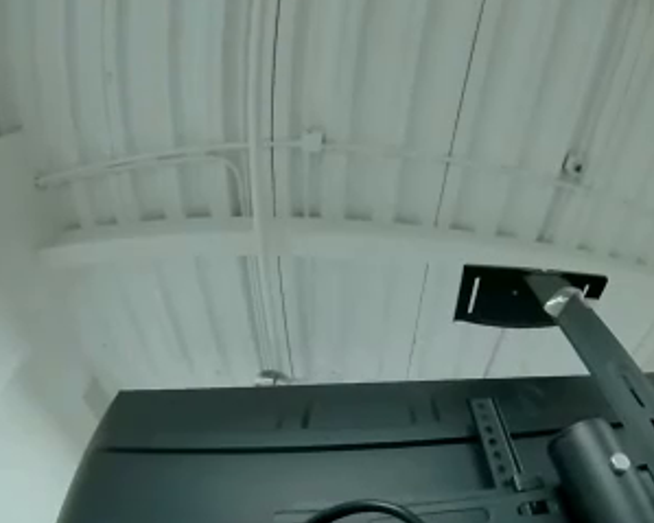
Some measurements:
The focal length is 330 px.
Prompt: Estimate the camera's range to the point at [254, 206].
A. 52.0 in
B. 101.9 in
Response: A

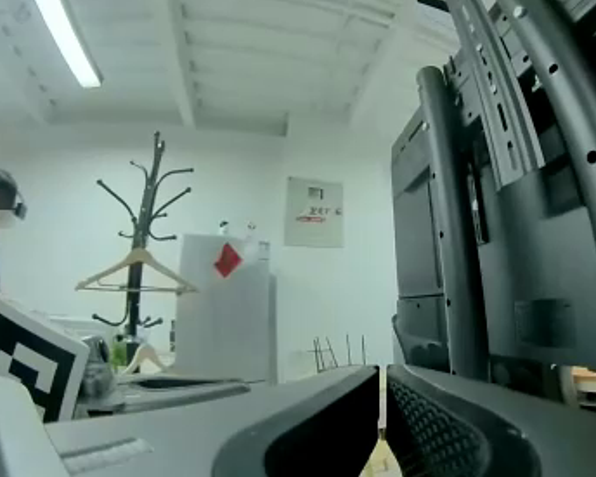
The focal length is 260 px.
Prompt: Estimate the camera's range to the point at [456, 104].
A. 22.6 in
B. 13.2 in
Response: B

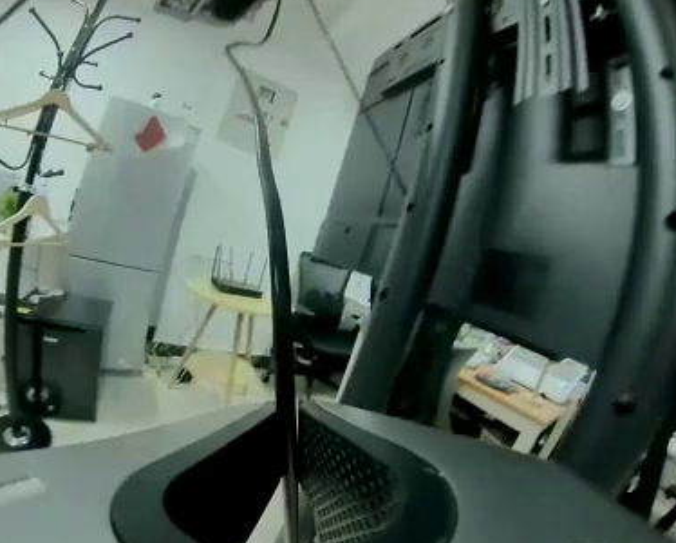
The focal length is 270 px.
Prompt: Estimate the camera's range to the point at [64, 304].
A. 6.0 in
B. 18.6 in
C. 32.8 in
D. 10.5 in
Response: C

